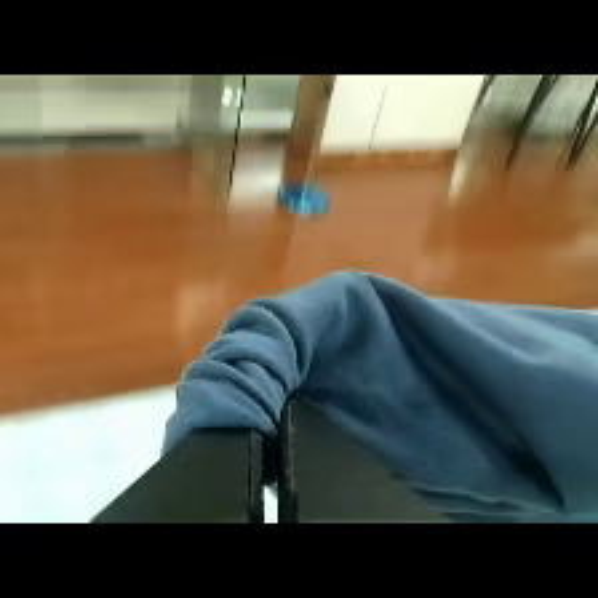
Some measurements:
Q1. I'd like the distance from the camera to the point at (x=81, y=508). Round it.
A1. 73 cm

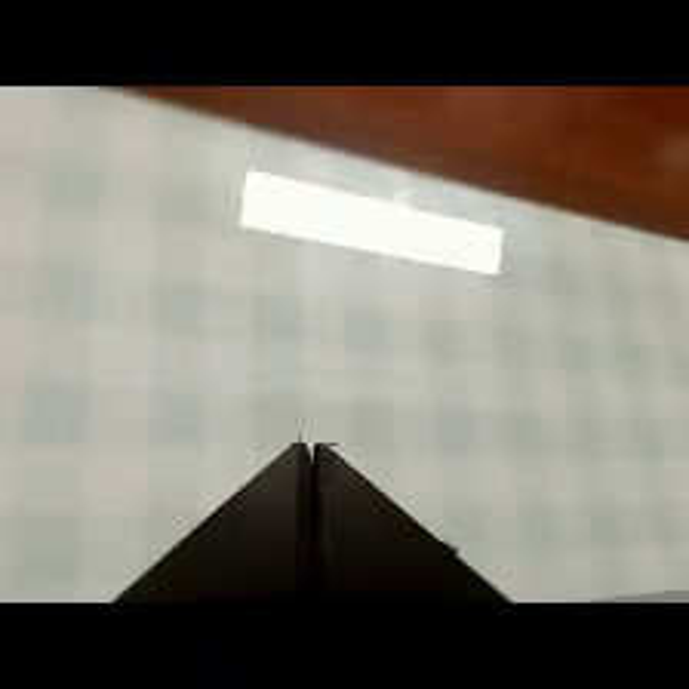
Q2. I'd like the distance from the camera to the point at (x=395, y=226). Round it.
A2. 61 cm

